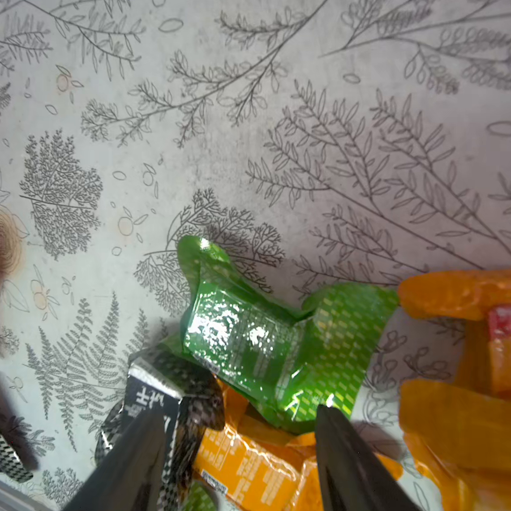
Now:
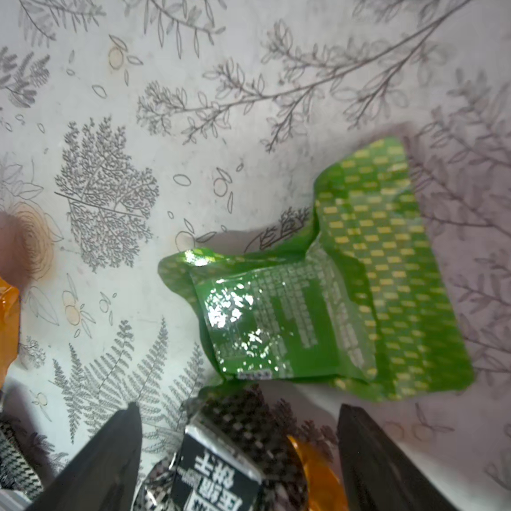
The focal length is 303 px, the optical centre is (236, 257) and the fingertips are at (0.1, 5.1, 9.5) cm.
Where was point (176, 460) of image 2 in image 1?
[124, 402]
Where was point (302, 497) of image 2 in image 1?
[215, 409]
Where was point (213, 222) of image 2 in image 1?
[145, 207]
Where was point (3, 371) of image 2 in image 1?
out of view
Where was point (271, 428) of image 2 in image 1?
[196, 365]
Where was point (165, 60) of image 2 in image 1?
[99, 83]
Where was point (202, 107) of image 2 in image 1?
[129, 117]
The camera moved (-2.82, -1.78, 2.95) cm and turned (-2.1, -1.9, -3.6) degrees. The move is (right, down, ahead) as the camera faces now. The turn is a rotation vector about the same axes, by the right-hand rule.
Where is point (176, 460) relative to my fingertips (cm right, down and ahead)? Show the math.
Match in image 1: (124, 402)
Lens distortion: small
Corrected for the turn = (124, 402) rotated by (2.1, 1.9, 3.6) degrees = (129, 380)
Parallax in y = 380 - 460 = -80 px
Pixels from centre = 380 - 257 = 123 px
Depth = (focal length * move down - pixels from centre * move ahead) / parallax = (303 * (-1.78) - 123 * 2.95) / (-80) = (-539.34 - 362.85) / (-80) = -902.19 / (-80) = 11.3 cm
Right of the camera ~ -2.2 cm
Down from the camera ~ 7.1 cm
Offset = (right, down, depth) - fingertips = (-2.2, 7.1, 11.3) - (0.1, 5.1, 9.5) = (-2.3, 2.0, 1.8) cm
If I closed now, would that point be between the fingertips? no
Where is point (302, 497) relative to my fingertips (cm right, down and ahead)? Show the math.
Match in image 1: (215, 409)
Lens distortion: small
Corrected for the turn = (215, 409) rotated by (2.1, 1.9, 3.6) degrees = (216, 394)
Parallax in y = 394 - 497 = -103 px
Pixels from centre = 394 - 257 = 137 px
Depth = (focal length * move down - pixels from centre * move ahead) / parallax = (303 * (-1.78) - 137 * 2.95) / (-103) = (-539.34 - 404.15) / (-103) = -943.49 / (-103) = 9.2 cm
Right of the camera ~ 2.0 cm
Down from the camera ~ 6.8 cm
Offset = (right, down, depth) - fingertips = (2.0, 6.8, 9.2) - (0.1, 5.1, 9.5) = (1.9, 1.7, -0.3) cm
If I closed now, would that point be between the fingertips? maybe
